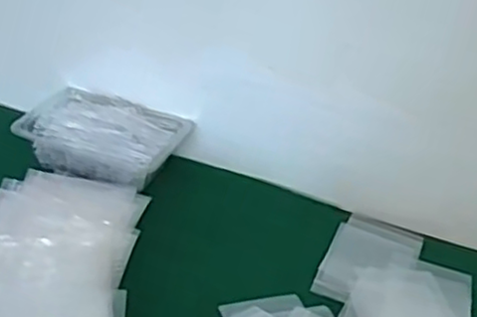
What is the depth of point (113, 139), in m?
0.798
